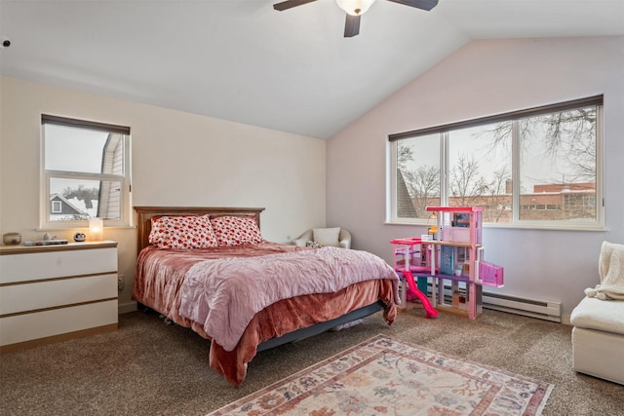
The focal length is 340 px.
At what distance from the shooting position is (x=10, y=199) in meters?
2.98

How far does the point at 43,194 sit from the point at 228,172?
1944mm

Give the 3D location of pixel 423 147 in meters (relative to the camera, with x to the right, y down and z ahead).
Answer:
(1.50, -0.81, 4.52)

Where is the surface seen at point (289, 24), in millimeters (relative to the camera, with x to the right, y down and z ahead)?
(-211, -1687, 3094)

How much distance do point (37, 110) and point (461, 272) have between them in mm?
4459

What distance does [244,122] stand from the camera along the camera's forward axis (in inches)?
179

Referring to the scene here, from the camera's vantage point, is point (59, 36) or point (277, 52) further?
point (277, 52)

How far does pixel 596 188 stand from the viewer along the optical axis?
3.17 m

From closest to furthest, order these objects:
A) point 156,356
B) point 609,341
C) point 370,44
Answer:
point 609,341, point 156,356, point 370,44

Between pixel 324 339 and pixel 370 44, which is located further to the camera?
pixel 370 44

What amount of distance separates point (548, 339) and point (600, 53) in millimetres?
2618

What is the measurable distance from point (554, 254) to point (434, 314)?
1.32 meters

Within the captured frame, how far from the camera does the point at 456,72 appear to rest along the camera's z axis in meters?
4.04

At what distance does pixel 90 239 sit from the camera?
3336 mm

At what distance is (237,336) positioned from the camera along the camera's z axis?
198 cm

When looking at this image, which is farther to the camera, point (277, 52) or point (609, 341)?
point (277, 52)

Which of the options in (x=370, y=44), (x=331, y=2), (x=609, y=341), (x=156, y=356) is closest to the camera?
(x=609, y=341)

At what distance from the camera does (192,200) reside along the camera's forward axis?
13.4ft

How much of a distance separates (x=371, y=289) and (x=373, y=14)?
2.55 m

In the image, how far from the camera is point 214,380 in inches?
83.8

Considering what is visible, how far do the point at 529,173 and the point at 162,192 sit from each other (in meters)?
4.07

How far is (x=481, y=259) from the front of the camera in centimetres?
349

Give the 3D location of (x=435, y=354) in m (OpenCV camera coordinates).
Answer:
(0.92, 1.09, 2.52)
